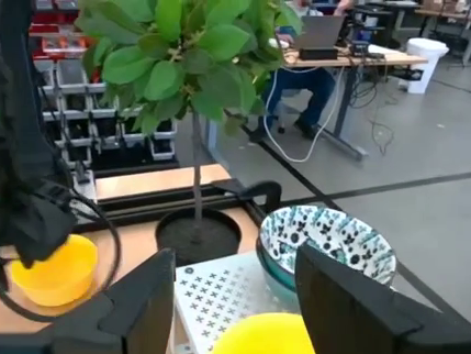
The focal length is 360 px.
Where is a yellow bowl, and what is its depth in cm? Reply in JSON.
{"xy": [46, 285], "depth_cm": 52.3}
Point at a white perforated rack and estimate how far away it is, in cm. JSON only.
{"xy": [222, 291], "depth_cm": 35.6}
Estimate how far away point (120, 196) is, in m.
0.719
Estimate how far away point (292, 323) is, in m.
0.278
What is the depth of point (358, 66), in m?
2.445
